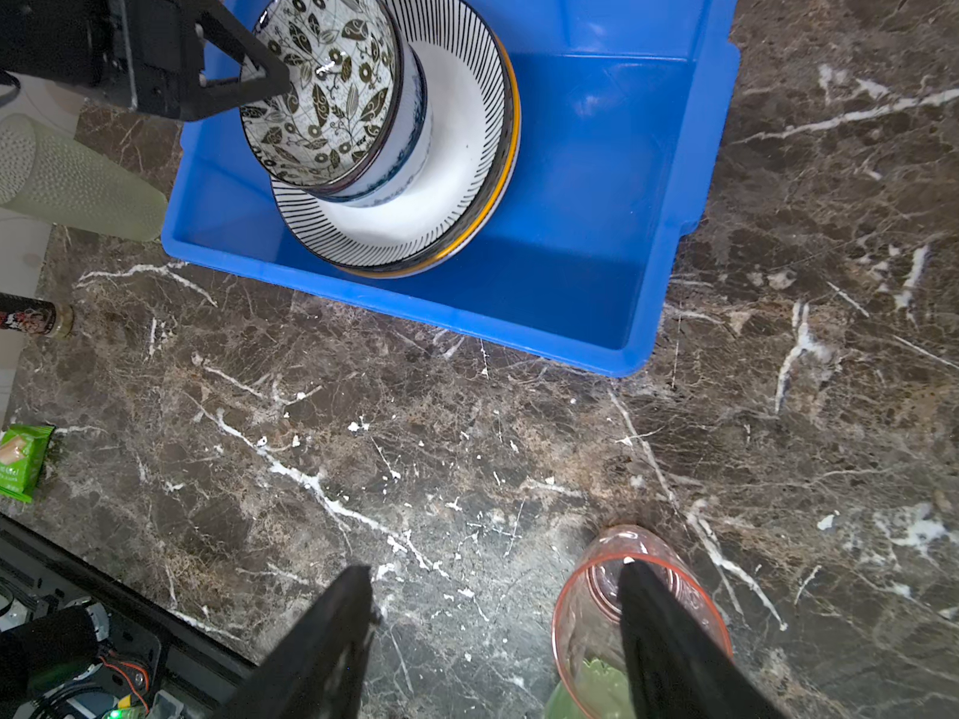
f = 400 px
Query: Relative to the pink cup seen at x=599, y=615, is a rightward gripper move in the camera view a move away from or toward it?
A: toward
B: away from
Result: A: toward
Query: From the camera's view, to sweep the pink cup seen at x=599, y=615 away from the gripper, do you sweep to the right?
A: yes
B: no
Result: A: yes
